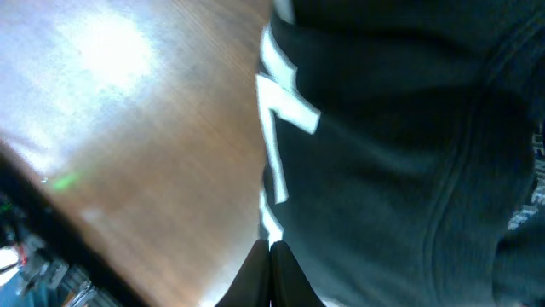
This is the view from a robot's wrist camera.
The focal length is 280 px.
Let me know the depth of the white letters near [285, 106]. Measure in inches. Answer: 7.0
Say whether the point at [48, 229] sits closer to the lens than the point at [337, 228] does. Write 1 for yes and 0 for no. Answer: 0
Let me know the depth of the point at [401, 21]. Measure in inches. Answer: 5.7
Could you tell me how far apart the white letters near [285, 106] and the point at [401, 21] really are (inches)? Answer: 3.1
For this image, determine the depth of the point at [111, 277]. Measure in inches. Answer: 13.5
